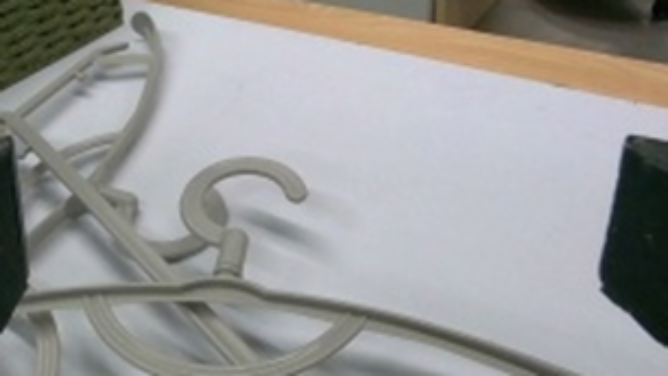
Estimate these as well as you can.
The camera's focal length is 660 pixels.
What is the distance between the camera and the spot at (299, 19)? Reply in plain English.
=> It's 58.6 centimetres away.
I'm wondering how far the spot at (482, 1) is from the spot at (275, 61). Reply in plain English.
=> Straight line: 141.2 centimetres.
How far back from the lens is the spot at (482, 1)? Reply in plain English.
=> The depth is 177.8 centimetres.
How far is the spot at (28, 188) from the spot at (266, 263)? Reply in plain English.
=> Best guess: 16.9 centimetres.
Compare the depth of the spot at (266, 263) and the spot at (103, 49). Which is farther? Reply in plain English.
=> The spot at (103, 49) is the farther one.
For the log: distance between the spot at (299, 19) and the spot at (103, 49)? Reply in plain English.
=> 17.9 centimetres
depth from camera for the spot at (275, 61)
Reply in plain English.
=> The depth is 49.9 centimetres.
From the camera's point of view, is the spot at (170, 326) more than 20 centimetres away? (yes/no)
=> Yes.
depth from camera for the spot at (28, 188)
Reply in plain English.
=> It's 38.9 centimetres away.
